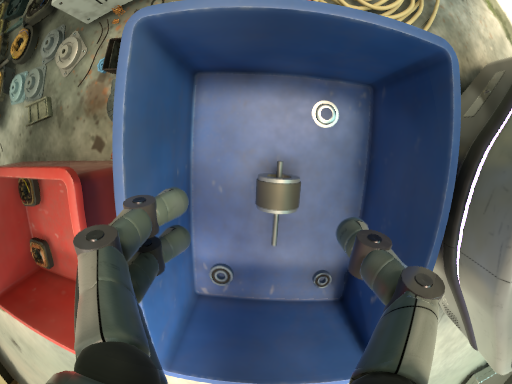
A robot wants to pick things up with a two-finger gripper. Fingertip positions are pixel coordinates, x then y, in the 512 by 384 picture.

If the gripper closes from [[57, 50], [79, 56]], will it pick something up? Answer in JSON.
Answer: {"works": true}

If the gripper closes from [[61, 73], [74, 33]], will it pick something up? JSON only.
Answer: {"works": false, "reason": "blocked"}

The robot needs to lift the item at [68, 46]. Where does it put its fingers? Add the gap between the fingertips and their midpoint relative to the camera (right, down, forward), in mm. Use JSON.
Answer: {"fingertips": [[64, 72], [69, 35]], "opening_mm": 81, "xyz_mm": [-365, -267, 299]}

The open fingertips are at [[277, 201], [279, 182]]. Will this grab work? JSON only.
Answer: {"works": false, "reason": "too_narrow"}

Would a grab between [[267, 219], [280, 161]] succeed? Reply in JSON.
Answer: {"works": true}

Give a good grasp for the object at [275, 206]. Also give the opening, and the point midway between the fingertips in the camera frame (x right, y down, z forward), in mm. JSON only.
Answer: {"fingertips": [[275, 215], [279, 167]], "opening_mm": 66, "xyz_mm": [29, 0, 320]}

